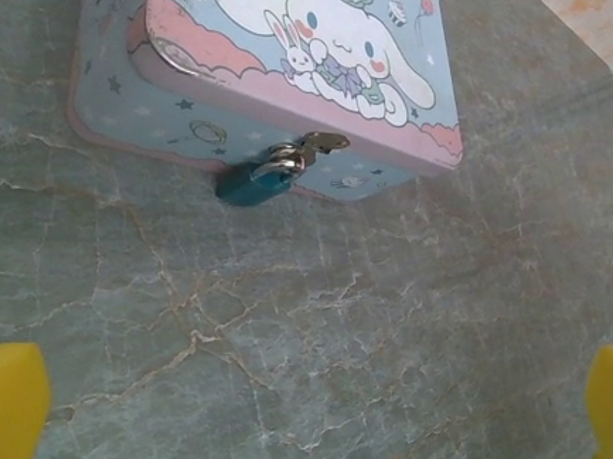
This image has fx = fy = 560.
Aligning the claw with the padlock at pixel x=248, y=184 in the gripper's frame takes 3.1 centimeters left and 4.6 centimeters down.
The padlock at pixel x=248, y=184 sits 25.1 centimeters from the camera.
